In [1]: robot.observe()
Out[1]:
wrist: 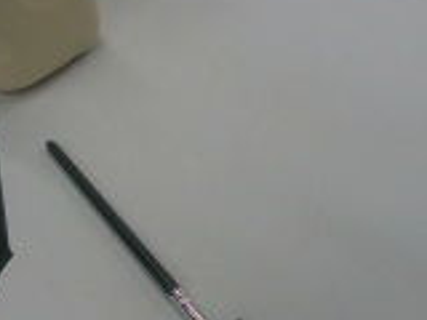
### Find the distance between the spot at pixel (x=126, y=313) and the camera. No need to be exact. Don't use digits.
twenty-three centimetres

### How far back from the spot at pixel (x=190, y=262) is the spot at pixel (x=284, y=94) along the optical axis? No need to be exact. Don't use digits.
seven centimetres

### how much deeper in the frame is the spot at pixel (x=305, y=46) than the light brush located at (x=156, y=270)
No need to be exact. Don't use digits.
eleven centimetres

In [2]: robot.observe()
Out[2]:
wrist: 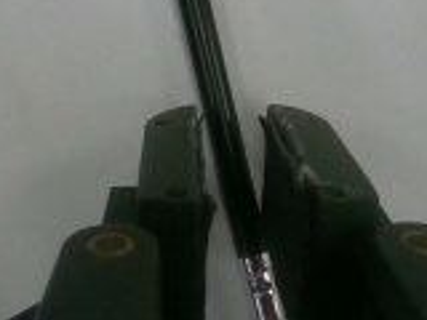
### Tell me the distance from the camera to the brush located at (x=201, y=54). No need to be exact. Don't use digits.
eleven centimetres

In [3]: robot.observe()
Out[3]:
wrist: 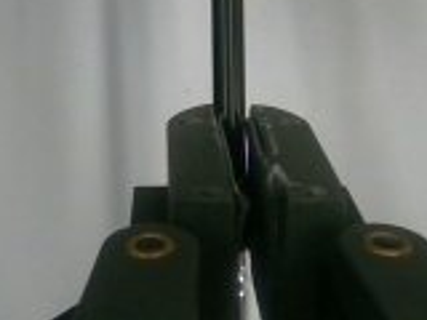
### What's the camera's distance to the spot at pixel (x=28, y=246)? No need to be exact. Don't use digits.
eighteen centimetres

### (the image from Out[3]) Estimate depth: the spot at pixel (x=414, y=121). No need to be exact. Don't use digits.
twenty centimetres

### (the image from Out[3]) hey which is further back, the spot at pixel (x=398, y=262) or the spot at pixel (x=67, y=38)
the spot at pixel (x=67, y=38)

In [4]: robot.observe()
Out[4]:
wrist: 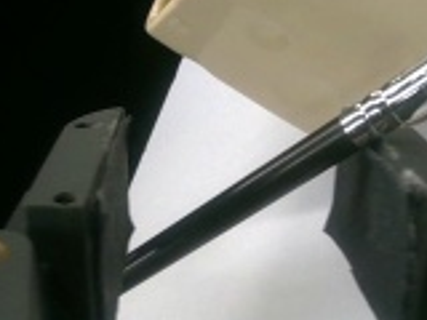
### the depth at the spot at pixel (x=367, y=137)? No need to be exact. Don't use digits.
nine centimetres

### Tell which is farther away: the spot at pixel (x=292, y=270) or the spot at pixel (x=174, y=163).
the spot at pixel (x=174, y=163)

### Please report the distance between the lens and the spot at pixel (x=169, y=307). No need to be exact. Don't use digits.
thirty-six centimetres

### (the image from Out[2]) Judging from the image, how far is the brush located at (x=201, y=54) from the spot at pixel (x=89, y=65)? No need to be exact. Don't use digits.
two centimetres

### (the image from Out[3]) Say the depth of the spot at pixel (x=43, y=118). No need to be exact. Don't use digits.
twenty centimetres

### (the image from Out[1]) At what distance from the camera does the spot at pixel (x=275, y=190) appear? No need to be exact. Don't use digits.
twenty-seven centimetres

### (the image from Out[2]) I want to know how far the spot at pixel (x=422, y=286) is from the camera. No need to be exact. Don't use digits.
seven centimetres

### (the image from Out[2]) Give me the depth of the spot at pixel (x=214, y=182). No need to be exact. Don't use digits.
ten centimetres

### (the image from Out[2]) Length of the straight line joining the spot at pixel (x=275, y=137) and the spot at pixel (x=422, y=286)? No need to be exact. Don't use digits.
four centimetres

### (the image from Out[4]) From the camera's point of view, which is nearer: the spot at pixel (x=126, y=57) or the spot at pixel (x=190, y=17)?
the spot at pixel (x=190, y=17)

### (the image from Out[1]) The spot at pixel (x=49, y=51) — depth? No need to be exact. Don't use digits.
thirty-two centimetres

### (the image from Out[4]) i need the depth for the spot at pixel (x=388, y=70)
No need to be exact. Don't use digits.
twenty-one centimetres

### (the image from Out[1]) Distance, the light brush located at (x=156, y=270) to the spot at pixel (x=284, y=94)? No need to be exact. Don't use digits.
thirteen centimetres

